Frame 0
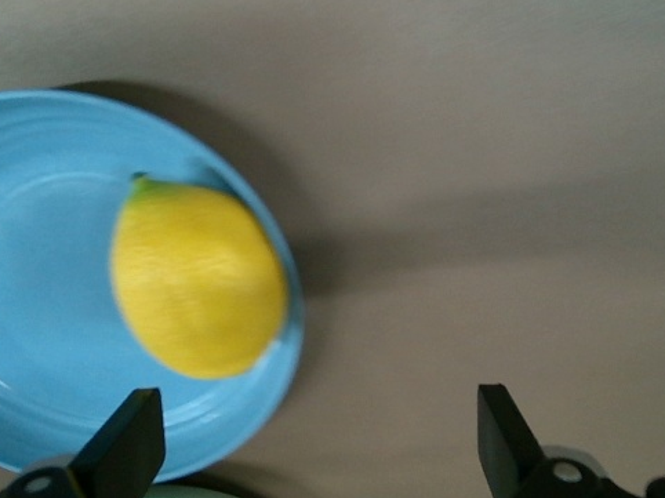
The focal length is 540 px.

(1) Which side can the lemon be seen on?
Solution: left
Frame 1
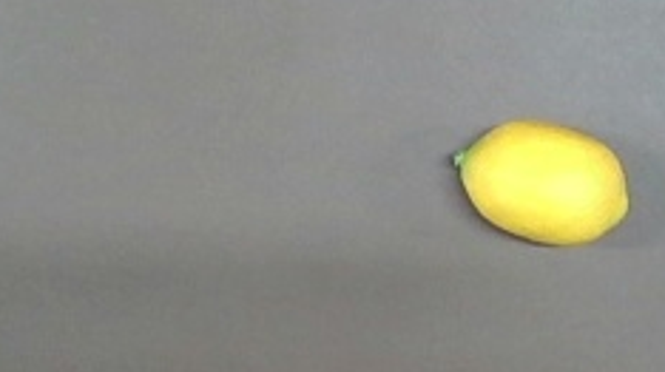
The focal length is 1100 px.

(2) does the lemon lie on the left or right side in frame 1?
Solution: right
